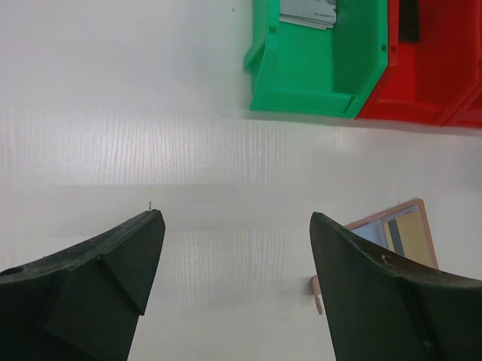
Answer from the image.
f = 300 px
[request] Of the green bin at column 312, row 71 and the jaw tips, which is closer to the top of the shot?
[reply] the green bin at column 312, row 71
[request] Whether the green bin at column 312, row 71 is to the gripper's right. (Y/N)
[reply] Y
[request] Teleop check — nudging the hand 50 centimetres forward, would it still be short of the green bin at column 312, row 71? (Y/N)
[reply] N
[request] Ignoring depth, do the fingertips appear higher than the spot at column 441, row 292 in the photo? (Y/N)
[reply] Y
